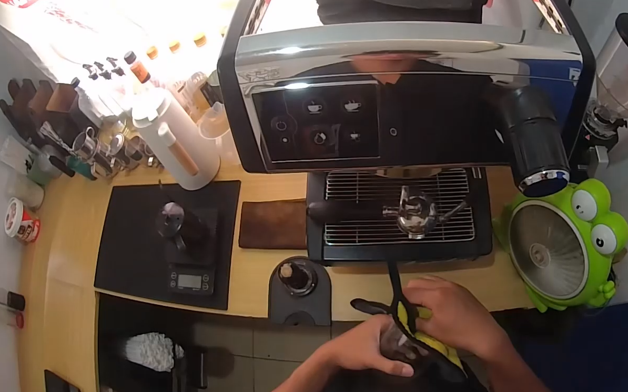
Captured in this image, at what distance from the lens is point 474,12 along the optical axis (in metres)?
0.196

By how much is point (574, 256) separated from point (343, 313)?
1.405 feet

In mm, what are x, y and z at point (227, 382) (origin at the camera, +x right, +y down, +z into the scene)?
(-494, 960, 1446)

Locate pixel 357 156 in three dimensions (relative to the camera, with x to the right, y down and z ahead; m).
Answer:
(0.034, -0.032, 0.257)

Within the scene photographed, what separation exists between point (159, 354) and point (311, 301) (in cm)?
62.9

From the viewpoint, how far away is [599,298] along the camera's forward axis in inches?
13.11

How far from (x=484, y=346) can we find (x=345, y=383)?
0.193 meters

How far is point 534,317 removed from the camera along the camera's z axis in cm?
65.2

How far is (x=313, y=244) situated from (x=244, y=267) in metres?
0.223

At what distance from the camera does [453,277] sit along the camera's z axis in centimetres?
60.6

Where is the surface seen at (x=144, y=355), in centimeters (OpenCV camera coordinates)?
(-56.0, 49.2, 83.0)

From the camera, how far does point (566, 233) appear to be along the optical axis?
0.373 m

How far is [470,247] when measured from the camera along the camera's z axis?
18.80 inches

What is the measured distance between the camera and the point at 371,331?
1.368 ft

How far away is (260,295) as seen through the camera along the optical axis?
635 millimetres

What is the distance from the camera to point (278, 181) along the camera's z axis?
73.9 centimetres

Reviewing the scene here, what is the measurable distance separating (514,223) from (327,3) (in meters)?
0.490
